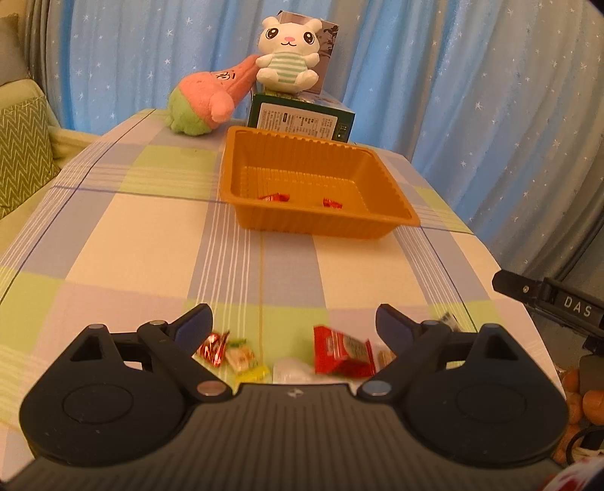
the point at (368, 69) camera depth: 74 centimeters
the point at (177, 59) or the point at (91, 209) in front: the point at (91, 209)
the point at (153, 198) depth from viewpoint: 37 centimeters
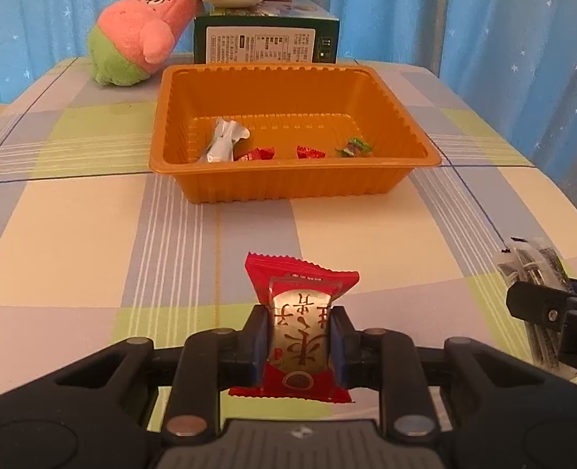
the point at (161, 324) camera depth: 27 centimeters
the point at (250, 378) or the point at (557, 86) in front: the point at (250, 378)
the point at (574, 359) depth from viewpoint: 11 centimeters
